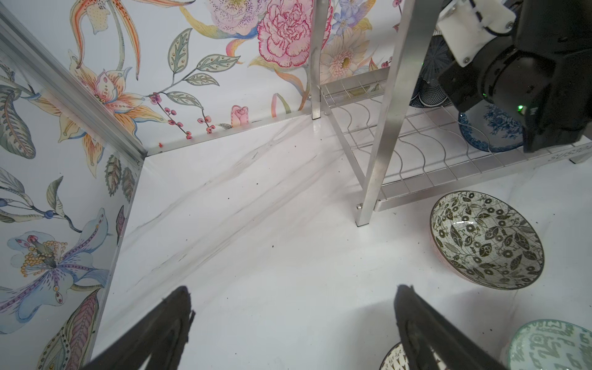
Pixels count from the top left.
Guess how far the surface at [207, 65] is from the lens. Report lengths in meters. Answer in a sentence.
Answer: From the lens, the surface at [207, 65] is about 0.434 meters away.
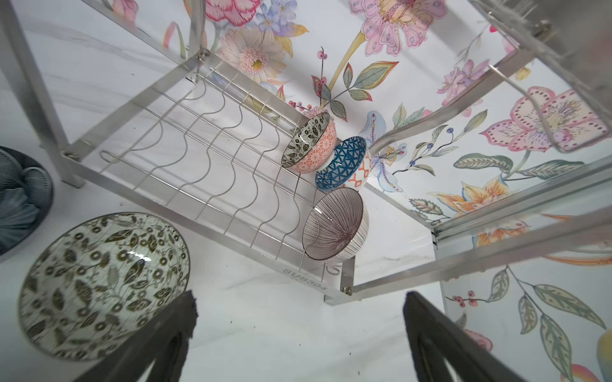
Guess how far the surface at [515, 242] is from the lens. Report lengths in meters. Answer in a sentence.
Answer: From the lens, the surface at [515, 242] is about 0.163 meters away.
